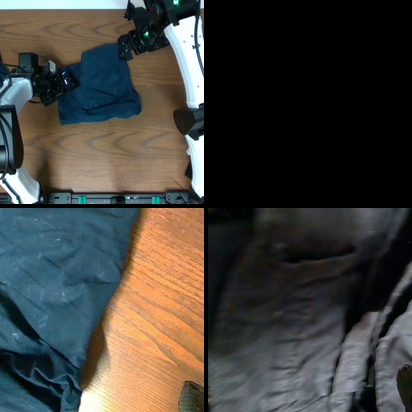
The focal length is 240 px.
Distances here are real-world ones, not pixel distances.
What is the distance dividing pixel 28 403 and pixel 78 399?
65mm

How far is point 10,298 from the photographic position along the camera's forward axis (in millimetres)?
297

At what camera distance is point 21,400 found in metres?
0.296

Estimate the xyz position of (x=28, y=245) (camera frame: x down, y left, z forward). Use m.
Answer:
(-0.079, 0.090, 0.281)

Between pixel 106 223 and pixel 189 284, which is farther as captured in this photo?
pixel 189 284

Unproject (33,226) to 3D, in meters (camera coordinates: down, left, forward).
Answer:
(-0.100, 0.081, 0.275)

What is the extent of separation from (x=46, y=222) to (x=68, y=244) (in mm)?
38

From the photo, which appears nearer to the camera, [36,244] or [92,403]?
[36,244]

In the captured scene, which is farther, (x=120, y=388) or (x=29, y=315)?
(x=120, y=388)

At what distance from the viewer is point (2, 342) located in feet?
0.976

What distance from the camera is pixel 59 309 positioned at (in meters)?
0.290

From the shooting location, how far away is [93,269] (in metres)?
0.278

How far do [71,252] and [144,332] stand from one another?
0.133 metres

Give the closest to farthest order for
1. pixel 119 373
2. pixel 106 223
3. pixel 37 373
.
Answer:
1. pixel 106 223
2. pixel 37 373
3. pixel 119 373

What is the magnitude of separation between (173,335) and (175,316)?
0.074ft

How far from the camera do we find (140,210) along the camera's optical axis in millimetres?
283

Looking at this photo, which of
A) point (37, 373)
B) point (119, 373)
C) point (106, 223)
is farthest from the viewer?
point (119, 373)

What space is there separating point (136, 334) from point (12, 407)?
0.189 meters

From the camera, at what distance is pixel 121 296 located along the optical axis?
30.1 centimetres

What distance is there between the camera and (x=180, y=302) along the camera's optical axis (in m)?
0.298

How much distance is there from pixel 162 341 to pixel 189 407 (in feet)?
0.717

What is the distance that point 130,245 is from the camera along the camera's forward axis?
29.0 cm

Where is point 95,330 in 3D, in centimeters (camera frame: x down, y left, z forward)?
(2.7, 1.0, 31.1)
